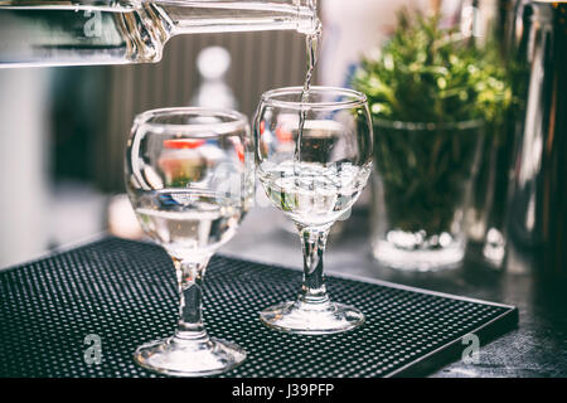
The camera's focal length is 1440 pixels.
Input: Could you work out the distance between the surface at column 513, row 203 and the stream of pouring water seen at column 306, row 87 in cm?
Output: Somewhere around 17.1 cm.
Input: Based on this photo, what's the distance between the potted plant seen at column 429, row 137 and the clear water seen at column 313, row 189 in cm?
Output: Looks like 16.3 cm.
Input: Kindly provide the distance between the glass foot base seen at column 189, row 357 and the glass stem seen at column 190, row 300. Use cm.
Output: Close to 2.3 cm.
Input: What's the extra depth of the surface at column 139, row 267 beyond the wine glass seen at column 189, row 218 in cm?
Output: Around 16.5 cm deeper.
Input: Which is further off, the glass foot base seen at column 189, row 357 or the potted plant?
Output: I'd go with the potted plant.
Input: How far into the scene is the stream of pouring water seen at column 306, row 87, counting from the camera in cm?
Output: 64.6 cm or so.
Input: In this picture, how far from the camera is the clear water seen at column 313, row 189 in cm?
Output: I'd say 62.4 cm.
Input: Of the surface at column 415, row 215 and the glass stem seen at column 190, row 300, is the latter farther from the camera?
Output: No
